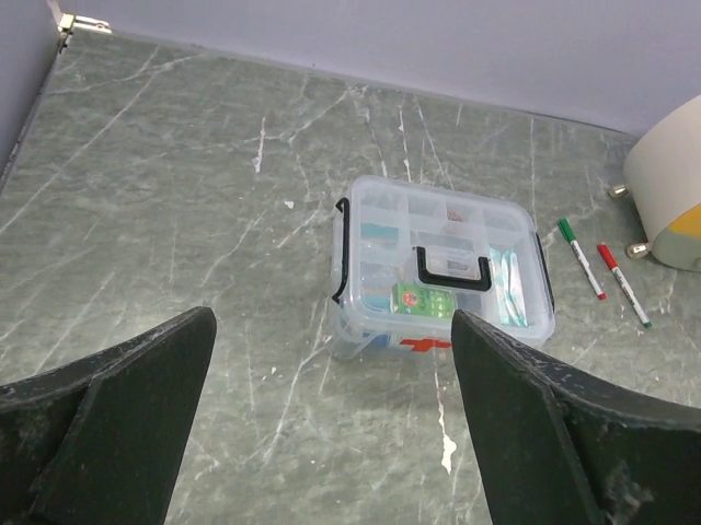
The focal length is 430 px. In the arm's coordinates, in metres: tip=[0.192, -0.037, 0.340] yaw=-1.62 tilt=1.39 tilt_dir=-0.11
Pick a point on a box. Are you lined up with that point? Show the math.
Box: at (424, 252)
Going straight down, the gripper lands at: (263, 441)
Gap right in the image ~ 0.127 m
Gap up in the image ~ 0.163 m
Image right, in the arm's axes = (cos(yaw), sin(yaw)) = (cos(-1.62), sin(-1.62)) = (-0.049, -0.999)
Image up, in the arm's axes = (-sin(yaw), cos(yaw)) = (0.999, -0.049)
Move = gap right * image right + gap up * image up = 0.127 * (-0.049, -0.999) + 0.163 * (0.999, -0.049) = (0.157, -0.135) m
Goal = tip + move = (0.192, -0.037) + (0.157, -0.135) = (0.349, -0.172) m
Distance to move = sqrt(0.157**2 + (-0.135)**2) = 0.207 m
Lined up (within 0.02 m)? 0.207 >= 0.02, so no
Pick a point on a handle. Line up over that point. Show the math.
Handle: at (480, 284)
Going straight down, the gripper lands at: (263, 441)
Gap right in the image ~ 0.185 m
Gap up in the image ~ 0.135 m
Image right, in the arm's axes = (cos(yaw), sin(yaw)) = (cos(-1.62), sin(-1.62)) = (-0.049, -0.999)
Image up, in the arm's axes = (-sin(yaw), cos(yaw)) = (0.999, -0.049)
Move = gap right * image right + gap up * image up = 0.185 * (-0.049, -0.999) + 0.135 * (0.999, -0.049) = (0.126, -0.191) m
Goal = tip + move = (0.192, -0.037) + (0.126, -0.191) = (0.318, -0.228) m
Distance to move = sqrt(0.126**2 + (-0.191)**2) = 0.229 m
Already lined up (within 0.02 m)? 0.229 >= 0.02, so no
